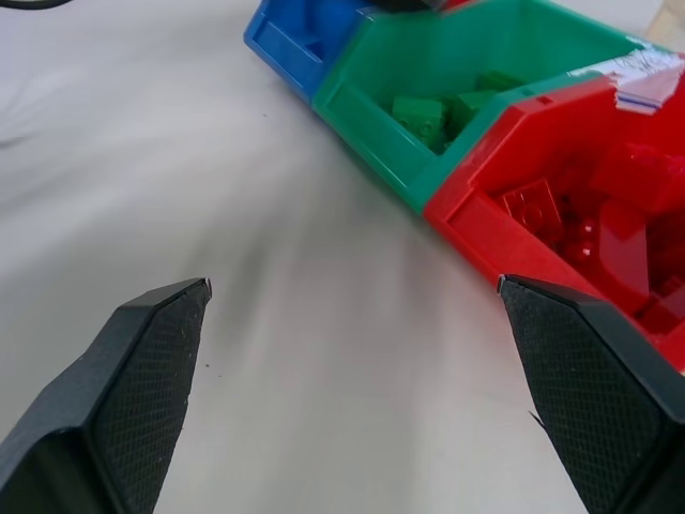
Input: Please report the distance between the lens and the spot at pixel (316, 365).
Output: approximately 19.0 centimeters
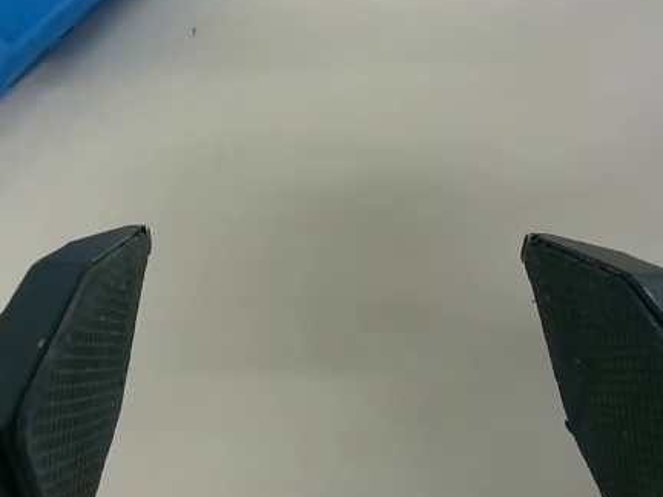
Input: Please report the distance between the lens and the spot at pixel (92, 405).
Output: approximately 7.3 centimeters
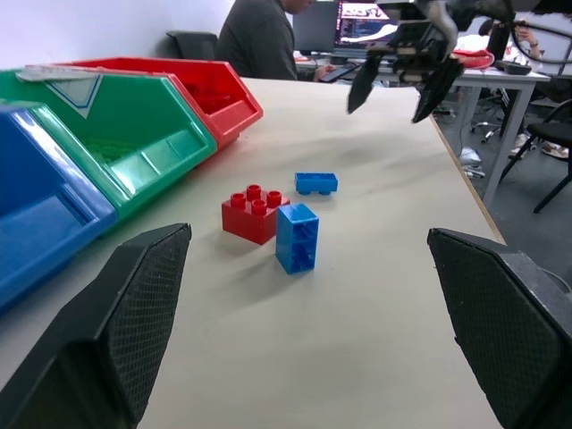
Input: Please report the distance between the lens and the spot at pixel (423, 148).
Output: approximately 39.2 centimeters
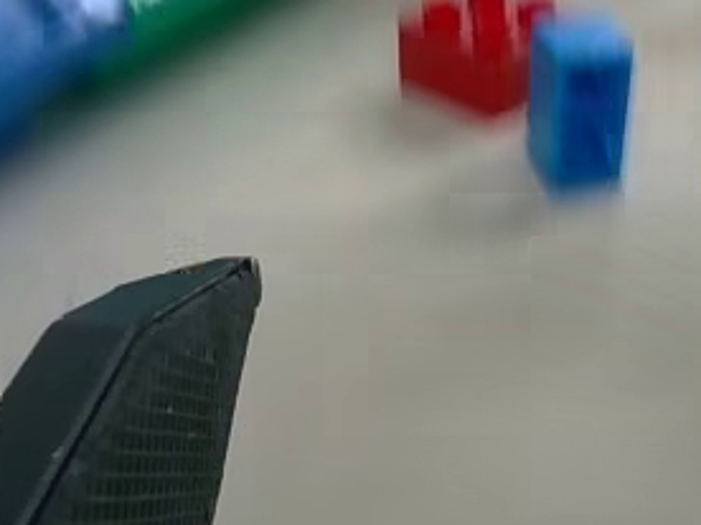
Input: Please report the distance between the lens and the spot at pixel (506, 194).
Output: approximately 22.1 centimeters
